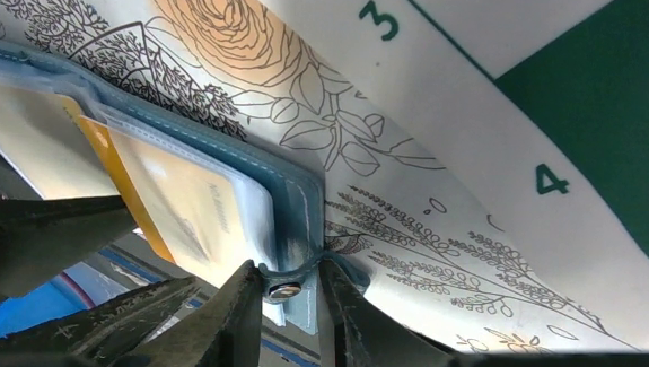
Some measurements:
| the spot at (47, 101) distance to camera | 5.7 in |
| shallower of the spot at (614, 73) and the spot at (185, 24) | The spot at (614, 73) |
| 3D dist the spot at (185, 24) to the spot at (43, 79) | 2.5 in |
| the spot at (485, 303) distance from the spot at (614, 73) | 2.8 in |
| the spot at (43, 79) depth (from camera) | 5.4 in |
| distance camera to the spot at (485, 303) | 4.8 in |
